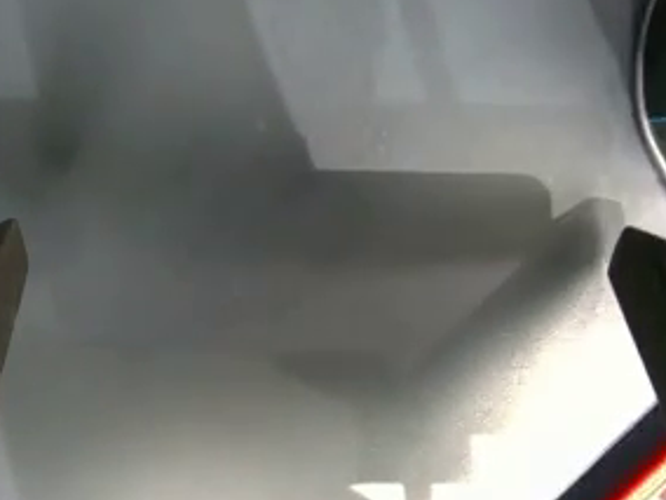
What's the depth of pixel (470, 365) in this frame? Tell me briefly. Depth: 0.142 meters.
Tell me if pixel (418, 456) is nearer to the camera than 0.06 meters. No
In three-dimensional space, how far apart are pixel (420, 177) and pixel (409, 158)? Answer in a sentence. I'd say 0.004 meters.
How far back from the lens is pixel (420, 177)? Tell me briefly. Approximately 0.134 meters.
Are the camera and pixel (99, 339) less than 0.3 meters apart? Yes
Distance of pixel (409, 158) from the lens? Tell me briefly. About 0.133 meters.
